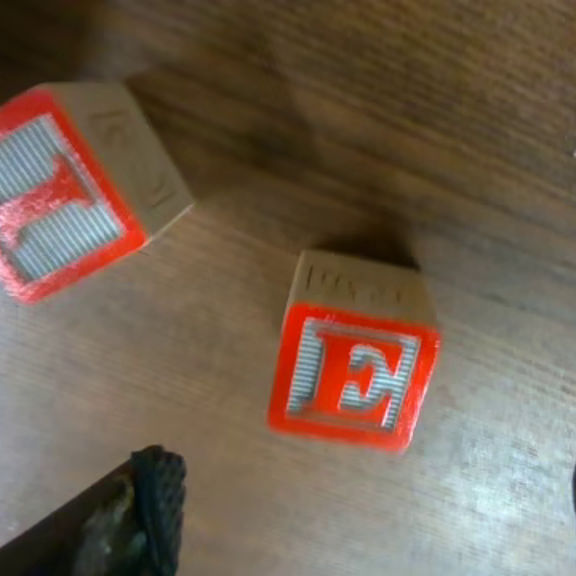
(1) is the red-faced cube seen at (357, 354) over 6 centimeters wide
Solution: No.
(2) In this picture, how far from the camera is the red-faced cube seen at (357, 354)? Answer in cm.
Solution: ~10.4 centimeters.
